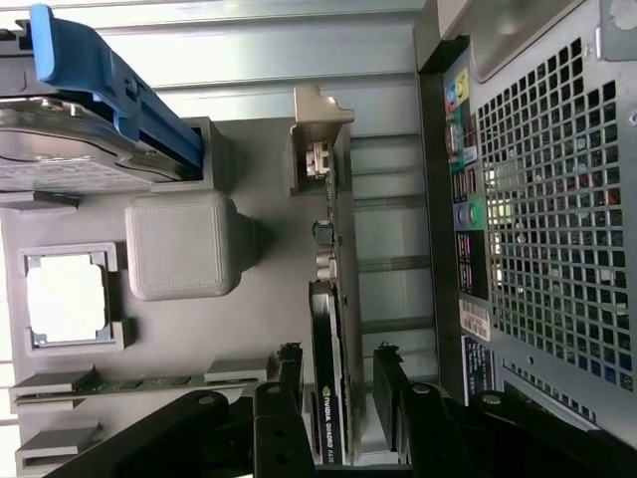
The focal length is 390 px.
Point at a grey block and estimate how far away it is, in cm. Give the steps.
Position in the image: (251, 367)
Endpoints: (207, 370), (266, 369)
Size in pixels = √((266 − 207)² + (370 − 369)²) = 59 px
True size ≈ 3.6 cm
Distance from the camera = focal length × true size ÷ size in pixels = 390 × 3.6 ÷ 59 = 23.8 cm
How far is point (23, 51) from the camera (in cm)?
9.3
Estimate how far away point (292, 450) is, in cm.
7.7
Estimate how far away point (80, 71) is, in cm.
9.1
